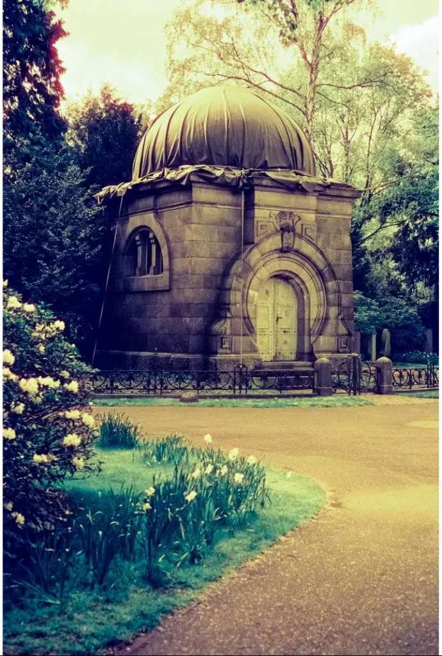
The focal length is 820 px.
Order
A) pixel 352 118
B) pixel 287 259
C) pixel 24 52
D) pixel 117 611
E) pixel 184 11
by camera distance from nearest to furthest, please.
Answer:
1. pixel 117 611
2. pixel 24 52
3. pixel 287 259
4. pixel 184 11
5. pixel 352 118

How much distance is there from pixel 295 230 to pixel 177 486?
16881 millimetres

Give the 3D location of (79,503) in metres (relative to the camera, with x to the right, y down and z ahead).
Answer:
(-1.39, 1.73, 8.06)

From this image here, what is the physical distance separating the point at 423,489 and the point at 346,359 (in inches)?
572

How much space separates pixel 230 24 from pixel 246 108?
37.1ft

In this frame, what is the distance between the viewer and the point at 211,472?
9.20 metres

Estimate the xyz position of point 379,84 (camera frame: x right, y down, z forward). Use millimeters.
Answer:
(7302, -11226, 37812)

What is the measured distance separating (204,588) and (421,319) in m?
36.7

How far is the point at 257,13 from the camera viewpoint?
105 ft

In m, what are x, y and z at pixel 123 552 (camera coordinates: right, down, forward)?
(-0.79, 1.81, 6.61)

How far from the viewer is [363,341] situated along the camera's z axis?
34.6 metres

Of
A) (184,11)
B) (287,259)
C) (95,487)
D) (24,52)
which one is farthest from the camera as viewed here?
(184,11)

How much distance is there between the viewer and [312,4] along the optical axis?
1152 cm

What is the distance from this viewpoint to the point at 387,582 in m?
6.30

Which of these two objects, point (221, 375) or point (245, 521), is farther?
point (221, 375)

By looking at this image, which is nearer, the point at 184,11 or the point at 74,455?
the point at 74,455

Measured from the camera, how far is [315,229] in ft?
80.3

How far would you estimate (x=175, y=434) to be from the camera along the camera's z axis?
455 inches

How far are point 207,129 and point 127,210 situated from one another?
12.3ft

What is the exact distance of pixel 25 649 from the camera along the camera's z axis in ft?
16.8

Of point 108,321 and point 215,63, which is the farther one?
point 215,63

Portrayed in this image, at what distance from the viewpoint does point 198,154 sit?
24.2 metres

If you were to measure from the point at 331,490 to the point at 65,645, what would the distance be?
4.93 meters
